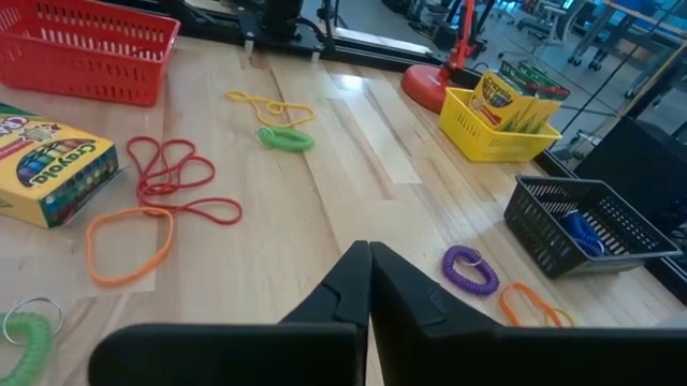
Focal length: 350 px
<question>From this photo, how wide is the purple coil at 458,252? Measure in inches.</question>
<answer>That'd be about 2.0 in.</answer>
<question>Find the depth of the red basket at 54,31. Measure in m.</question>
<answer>It's roughly 0.370 m from the lens.</answer>
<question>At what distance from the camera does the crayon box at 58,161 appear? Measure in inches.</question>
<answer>Close to 9.4 in.</answer>
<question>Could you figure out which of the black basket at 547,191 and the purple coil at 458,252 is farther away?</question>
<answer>The black basket.</answer>
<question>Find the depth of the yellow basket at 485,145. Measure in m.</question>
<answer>Estimated at 0.453 m.</answer>
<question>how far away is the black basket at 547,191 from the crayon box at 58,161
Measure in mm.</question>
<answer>465 mm or so.</answer>
